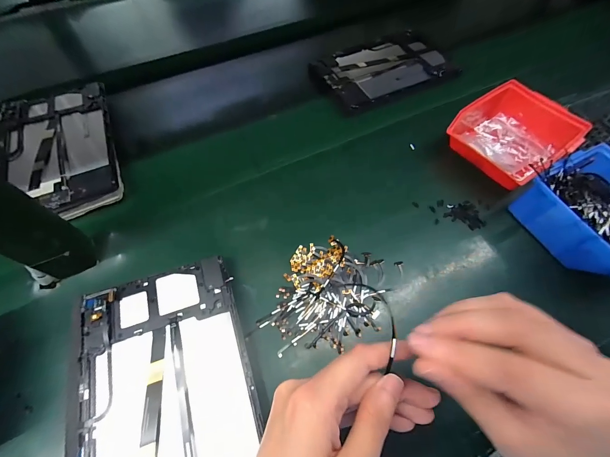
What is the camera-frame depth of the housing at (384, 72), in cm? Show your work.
Edge pixels: (322, 92), (437, 49)
Physical size across the line of sight: about 22.5 cm
Size in the image = sqrt((437 - 322)^2 + (92 - 49)^2) = 123 px
Focal length: about 280 px
Distance from the camera = focal length * physical size / size in the image = 280 * 22.5 / 123 = 51.2 cm
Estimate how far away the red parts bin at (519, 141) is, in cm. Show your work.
Edge pixels: (475, 99), (557, 160)
Physical size across the line of sight: about 14.3 cm
Size in the image = sqrt((557 - 475)^2 + (160 - 99)^2) = 102 px
Distance from the camera = focal length * physical size / size in the image = 280 * 14.3 / 102 = 39.3 cm
